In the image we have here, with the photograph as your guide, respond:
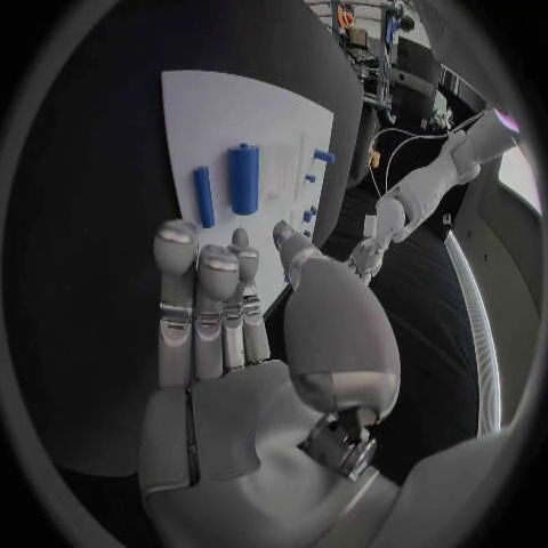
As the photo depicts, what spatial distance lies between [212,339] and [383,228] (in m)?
0.444

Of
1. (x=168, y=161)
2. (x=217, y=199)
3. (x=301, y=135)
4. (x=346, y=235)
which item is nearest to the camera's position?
(x=168, y=161)

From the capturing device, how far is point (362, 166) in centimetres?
116.7

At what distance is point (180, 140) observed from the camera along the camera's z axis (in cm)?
10.2

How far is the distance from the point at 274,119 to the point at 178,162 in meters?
0.138

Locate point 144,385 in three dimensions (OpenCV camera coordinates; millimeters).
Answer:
(-189, 135, 161)

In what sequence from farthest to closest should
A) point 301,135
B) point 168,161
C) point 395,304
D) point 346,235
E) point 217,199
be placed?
point 346,235 > point 395,304 > point 301,135 > point 217,199 > point 168,161

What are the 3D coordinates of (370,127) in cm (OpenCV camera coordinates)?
(87.8, -102.1, 93.5)

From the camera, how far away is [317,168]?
0.322 m

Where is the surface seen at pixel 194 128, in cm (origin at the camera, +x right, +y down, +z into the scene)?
(-6.8, -10.5, 10.6)

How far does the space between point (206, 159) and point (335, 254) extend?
1.277 metres

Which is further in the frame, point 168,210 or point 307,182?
point 307,182

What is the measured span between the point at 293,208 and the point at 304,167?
0.071 m

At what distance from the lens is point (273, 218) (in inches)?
10.47

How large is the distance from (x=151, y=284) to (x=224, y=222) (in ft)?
0.344

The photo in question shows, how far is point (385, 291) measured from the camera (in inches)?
40.97

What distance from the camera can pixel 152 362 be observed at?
0.165 meters

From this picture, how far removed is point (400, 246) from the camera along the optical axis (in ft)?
4.663

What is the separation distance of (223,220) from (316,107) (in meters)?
0.257

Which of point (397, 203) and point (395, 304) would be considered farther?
point (395, 304)

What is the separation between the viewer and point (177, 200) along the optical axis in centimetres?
12.7

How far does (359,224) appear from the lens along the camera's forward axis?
1.590 m

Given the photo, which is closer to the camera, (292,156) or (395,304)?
(292,156)
